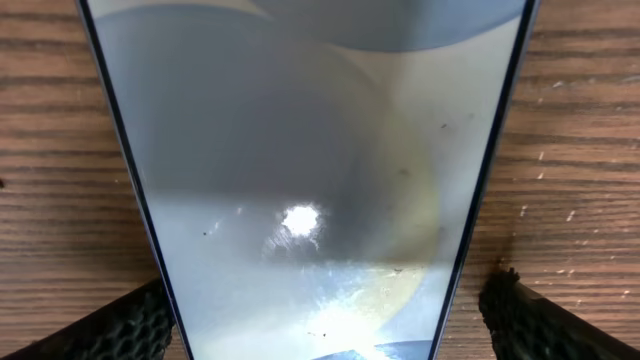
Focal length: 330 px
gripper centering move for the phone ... left by 0.001 metres, then up by 0.056 metres
